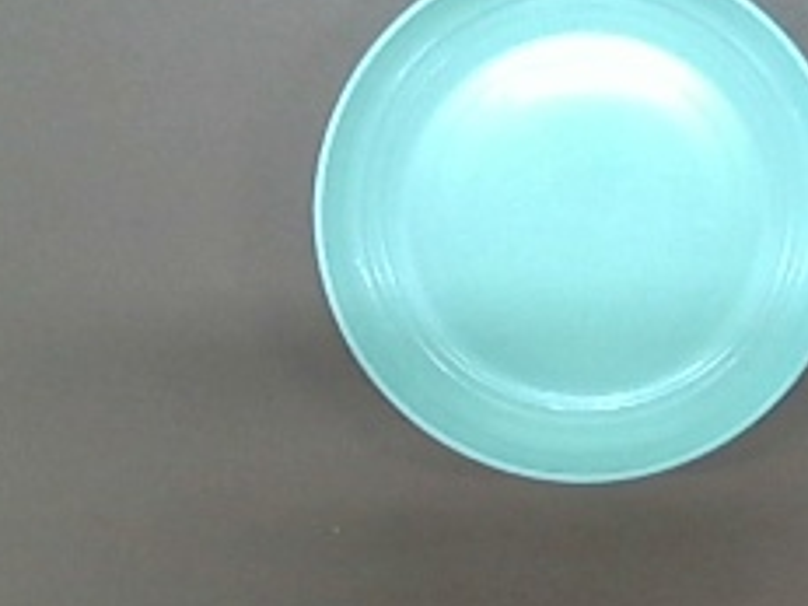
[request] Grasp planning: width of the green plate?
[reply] The physical width of the green plate comes out to 7.7 inches.
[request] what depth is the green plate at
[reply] The distance from the camera to the green plate is 20.3 inches.
